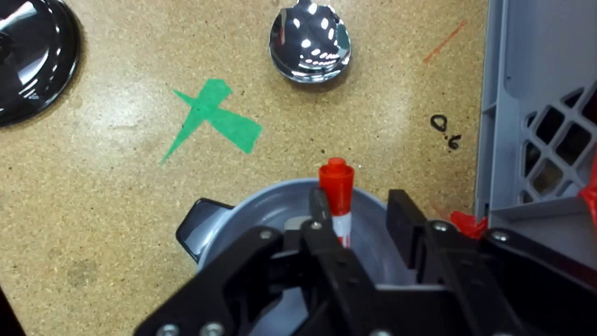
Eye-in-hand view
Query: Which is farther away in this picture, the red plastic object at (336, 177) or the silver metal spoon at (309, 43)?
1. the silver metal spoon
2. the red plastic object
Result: 1.
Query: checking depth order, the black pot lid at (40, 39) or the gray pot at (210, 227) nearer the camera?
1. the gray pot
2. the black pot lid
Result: 1.
